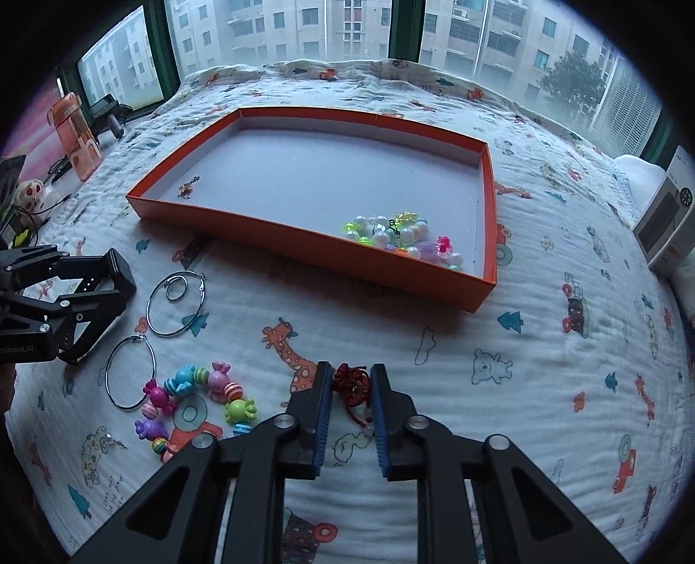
Measured point to point, the small knotted charm @ (351,384) and the surface at (305,493) are 58 millimetres apart.
As far as I can tell, the small knotted charm @ (351,384) is 119 millimetres from the camera.
Along the camera's viewing axis, the surface at (548,254) is 174 millimetres out.
